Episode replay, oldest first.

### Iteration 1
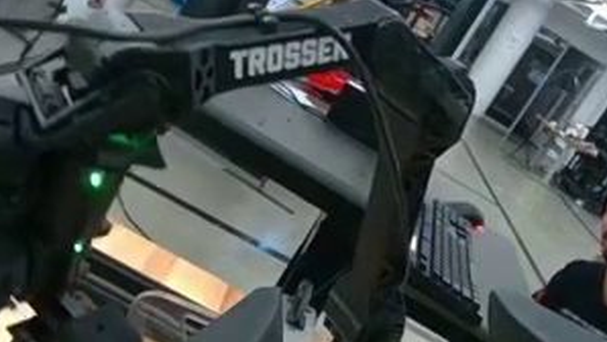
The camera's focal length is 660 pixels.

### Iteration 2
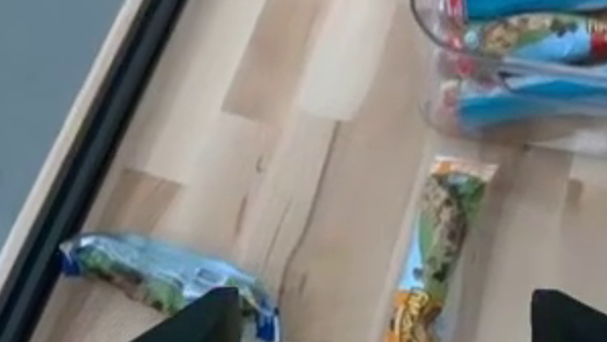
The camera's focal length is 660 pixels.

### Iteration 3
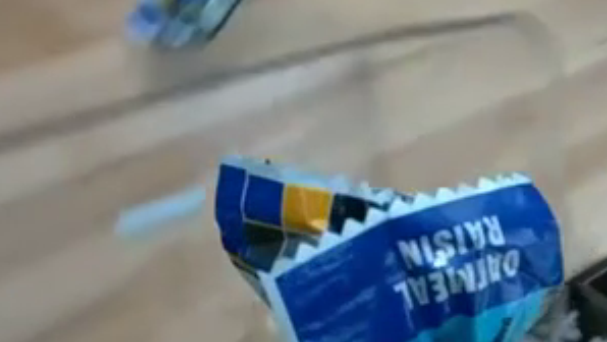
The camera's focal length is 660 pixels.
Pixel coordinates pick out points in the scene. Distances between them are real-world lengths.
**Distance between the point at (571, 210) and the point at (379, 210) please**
1.3 feet

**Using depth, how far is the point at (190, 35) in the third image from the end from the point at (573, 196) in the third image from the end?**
17.1 feet

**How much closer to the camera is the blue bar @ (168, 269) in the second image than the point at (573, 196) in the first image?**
15.6 feet

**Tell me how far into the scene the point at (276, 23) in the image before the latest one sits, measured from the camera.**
1.5 feet

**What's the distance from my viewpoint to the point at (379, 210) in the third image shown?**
0.2 feet

